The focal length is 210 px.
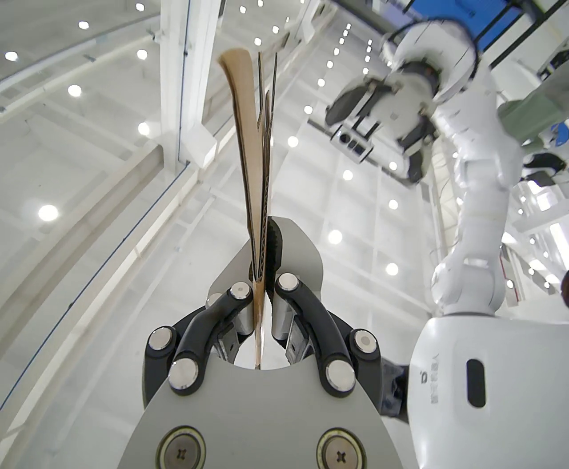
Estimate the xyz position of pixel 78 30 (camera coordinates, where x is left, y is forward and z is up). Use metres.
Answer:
(3.184, 3.240, 3.484)

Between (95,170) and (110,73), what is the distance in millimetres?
2056

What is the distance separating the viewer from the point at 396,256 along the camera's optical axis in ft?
13.254

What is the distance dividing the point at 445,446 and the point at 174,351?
17.70 inches

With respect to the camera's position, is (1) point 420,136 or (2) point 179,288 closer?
(1) point 420,136

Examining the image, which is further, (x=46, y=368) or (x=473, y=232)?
(x=46, y=368)

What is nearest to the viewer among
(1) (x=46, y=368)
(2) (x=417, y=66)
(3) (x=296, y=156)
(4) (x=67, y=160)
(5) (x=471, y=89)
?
(2) (x=417, y=66)

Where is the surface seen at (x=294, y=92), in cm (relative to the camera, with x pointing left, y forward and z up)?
(-65.1, 502.1, 344.4)

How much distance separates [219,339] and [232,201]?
3698 millimetres

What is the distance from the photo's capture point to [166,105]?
3.197 meters

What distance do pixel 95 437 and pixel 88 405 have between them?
1.054 feet

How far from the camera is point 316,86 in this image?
5092mm

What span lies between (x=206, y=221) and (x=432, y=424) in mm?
3389

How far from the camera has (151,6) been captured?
12.398 ft

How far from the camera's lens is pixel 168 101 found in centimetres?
317.5

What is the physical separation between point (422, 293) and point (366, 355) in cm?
486.2

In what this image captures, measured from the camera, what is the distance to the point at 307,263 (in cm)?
10.0

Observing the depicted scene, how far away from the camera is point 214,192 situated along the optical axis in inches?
143.52

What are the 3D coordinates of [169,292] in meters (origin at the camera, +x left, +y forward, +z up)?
(1.305, 2.860, -0.781)

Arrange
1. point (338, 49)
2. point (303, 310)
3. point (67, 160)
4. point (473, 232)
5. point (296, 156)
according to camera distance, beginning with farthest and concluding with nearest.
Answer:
point (338, 49)
point (296, 156)
point (67, 160)
point (473, 232)
point (303, 310)

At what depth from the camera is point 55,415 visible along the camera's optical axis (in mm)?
2023

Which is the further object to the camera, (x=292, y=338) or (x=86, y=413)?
(x=86, y=413)

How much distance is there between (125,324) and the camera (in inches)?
101.14
